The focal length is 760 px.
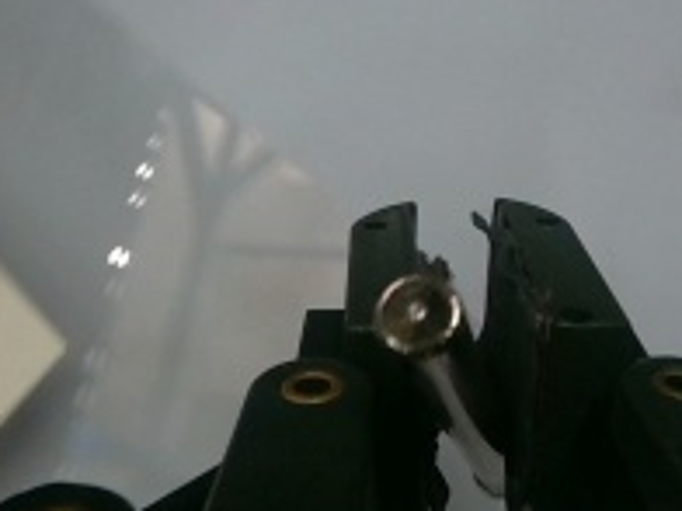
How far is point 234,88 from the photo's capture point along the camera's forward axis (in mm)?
203

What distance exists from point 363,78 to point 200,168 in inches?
1.88

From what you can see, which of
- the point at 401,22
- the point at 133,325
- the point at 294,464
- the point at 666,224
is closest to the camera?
the point at 294,464

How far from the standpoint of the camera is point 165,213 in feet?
0.623

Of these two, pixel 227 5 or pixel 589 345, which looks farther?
pixel 227 5

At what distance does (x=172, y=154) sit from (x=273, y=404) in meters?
0.138

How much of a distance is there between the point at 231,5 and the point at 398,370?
6.58 inches

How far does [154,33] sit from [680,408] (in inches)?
7.61

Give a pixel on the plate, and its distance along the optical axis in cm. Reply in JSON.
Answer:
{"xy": [81, 175], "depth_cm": 20.3}

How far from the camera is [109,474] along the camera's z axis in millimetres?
161

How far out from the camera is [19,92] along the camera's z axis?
224mm

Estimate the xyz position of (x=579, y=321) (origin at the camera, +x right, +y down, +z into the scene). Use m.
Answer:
(0.025, 0.007, 0.077)

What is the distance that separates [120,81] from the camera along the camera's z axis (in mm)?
216

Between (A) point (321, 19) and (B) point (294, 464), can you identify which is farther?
(A) point (321, 19)

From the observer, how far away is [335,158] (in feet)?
0.606

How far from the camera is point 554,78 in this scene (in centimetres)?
18.0

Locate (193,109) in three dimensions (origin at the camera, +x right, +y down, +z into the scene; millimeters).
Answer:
(-39, -39, 204)

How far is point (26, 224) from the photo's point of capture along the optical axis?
0.655 ft

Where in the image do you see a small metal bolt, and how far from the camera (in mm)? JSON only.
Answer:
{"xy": [422, 314], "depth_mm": 82}
